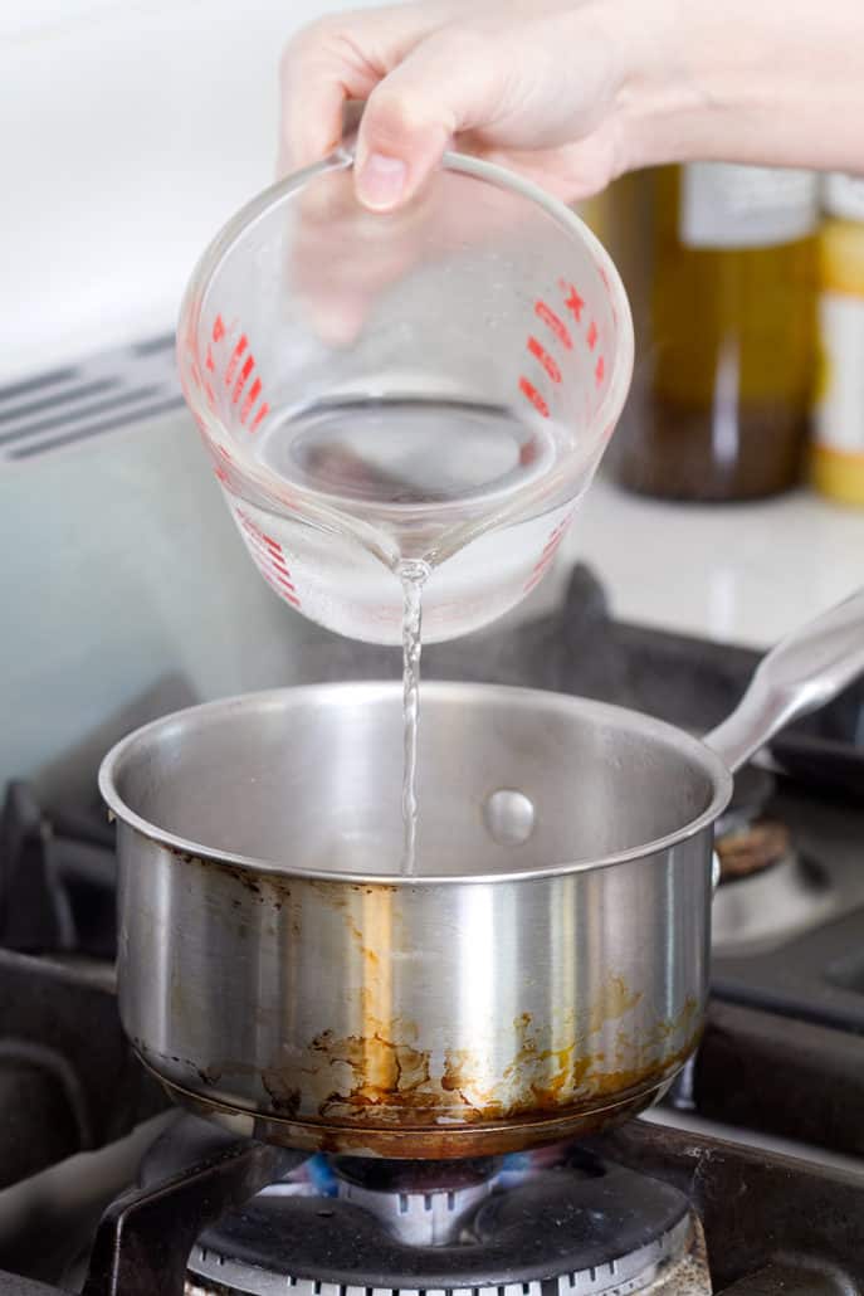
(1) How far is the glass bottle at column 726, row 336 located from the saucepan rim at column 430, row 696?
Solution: roughly 532 mm
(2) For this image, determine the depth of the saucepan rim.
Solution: roughly 774 mm
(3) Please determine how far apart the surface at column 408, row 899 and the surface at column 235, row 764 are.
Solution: roughly 115 mm
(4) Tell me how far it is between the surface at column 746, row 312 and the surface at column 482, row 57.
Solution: roughly 478 mm
